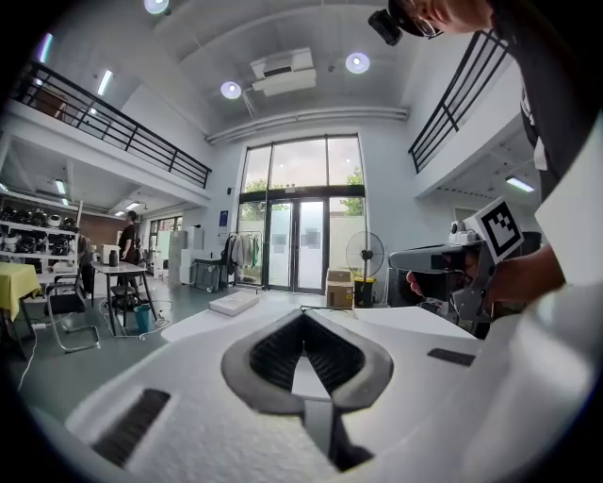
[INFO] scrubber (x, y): No scrubber in this image
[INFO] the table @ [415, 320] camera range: 55 centimetres
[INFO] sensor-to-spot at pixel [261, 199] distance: 398 centimetres
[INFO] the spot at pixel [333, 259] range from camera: 348 centimetres
